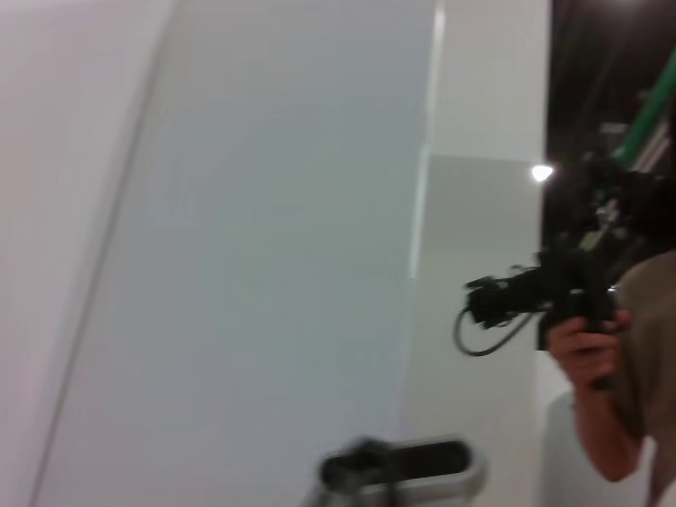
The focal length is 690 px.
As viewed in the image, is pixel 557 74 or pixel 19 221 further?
pixel 557 74

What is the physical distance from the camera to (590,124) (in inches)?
180.83

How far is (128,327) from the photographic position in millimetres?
831

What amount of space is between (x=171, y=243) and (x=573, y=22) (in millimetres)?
3592

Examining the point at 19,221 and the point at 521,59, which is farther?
the point at 521,59

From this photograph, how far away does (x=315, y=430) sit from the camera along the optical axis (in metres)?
0.763

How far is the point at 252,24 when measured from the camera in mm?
1002

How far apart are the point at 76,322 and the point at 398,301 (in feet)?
1.264

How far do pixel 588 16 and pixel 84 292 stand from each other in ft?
12.064

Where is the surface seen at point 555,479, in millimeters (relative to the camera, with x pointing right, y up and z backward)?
(666, -694, -2133)

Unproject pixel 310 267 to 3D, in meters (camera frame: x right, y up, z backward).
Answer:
(-0.034, -0.017, -0.842)

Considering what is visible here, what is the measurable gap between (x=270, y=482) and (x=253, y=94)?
1.679 feet

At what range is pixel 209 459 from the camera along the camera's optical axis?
0.760 metres

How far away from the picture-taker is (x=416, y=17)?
3.219 feet

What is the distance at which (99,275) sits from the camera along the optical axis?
862 mm

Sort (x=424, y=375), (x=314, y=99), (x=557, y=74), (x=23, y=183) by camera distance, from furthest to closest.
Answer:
(x=557, y=74), (x=424, y=375), (x=314, y=99), (x=23, y=183)

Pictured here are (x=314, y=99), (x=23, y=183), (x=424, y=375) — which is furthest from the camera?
(x=424, y=375)

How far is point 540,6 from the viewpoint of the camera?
225.3 centimetres

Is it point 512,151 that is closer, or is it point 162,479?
point 162,479

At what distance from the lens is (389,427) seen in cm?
75.9

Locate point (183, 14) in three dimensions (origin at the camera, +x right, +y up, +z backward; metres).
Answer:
(-0.226, 0.350, -1.021)

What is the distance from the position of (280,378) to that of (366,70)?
1.437 ft

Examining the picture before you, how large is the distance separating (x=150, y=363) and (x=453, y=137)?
1462 mm
